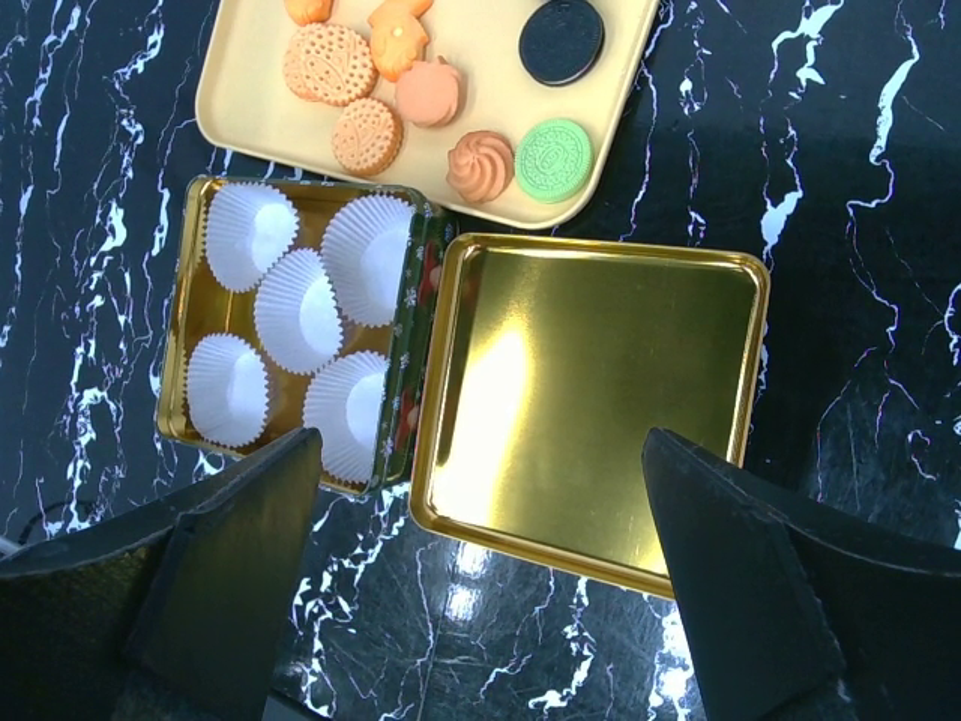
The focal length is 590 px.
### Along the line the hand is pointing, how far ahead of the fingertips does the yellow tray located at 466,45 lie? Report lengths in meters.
Roughly 0.291 m.

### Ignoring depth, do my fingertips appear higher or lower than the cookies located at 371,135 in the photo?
In the photo, the fingertips appear lower than the cookies located at 371,135.

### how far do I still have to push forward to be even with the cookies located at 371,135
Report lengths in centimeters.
Approximately 26.1 cm.

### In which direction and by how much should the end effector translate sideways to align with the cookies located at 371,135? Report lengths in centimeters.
Around 6.8 cm left.

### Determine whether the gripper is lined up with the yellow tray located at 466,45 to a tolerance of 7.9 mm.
no

